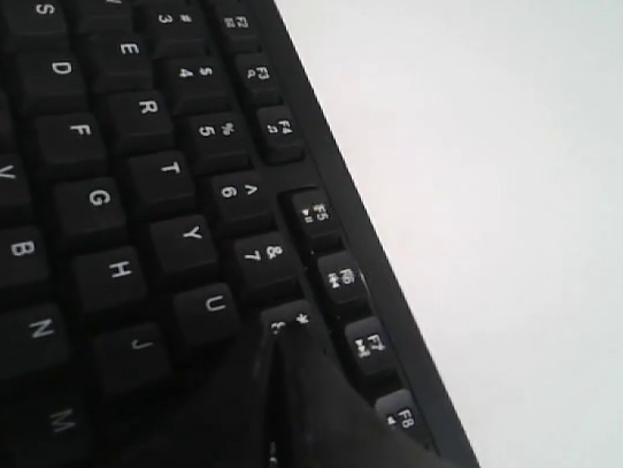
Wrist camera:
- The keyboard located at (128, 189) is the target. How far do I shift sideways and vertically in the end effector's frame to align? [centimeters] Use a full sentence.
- It's 3.5 centimeters left and 3.5 centimeters up in the gripper's frame.
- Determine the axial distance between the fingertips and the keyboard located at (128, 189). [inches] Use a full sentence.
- The approach-axis offset between the TCP and the keyboard located at (128, 189) is 1.3 inches.
